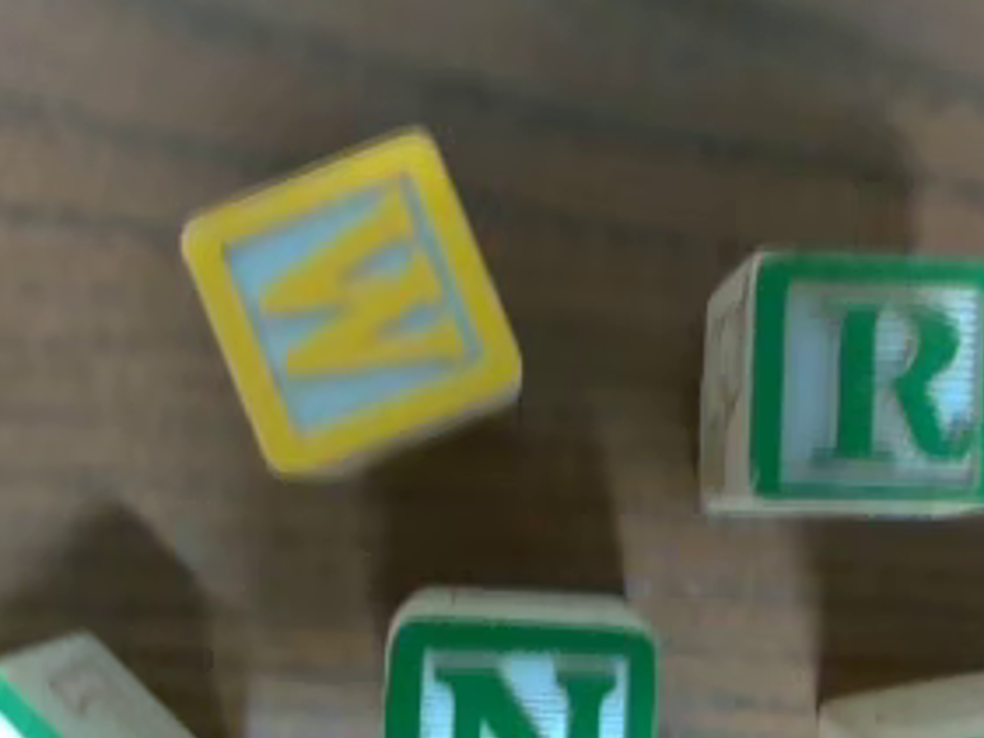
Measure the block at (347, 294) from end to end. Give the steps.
Real size ~ 3.2 cm
Edge pixels: (298, 172), (406, 441)
Size in pixels = sqrt((406 - 298)**2 + (441 - 172)**2) = 290 px
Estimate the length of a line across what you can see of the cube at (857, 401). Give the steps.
Real size ~ 2.9 cm
Edge pixels: (857, 257), (857, 512)
Size in pixels = 512 - 257 = 255 px
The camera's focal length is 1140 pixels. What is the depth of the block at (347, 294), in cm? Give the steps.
Distance from the camera = focal length * real size / size in pixels = 1140 * 3.2 / 290 = 12.6 cm
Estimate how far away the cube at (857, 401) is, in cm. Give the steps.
Distance from the camera = focal length * real size / size in pixels = 1140 * 2.9 / 255 = 13.0 cm
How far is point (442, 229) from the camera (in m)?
0.126
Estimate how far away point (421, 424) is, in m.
0.128
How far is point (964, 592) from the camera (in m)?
0.157
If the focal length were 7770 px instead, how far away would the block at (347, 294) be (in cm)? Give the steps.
Distance from the camera = focal length * real size / size in pixels = 7770 * 3.2 / 290 = 85.7 cm
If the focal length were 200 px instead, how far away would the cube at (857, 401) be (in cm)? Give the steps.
Distance from the camera = focal length * real size / size in pixels = 200 * 2.9 / 255 = 2.3 cm
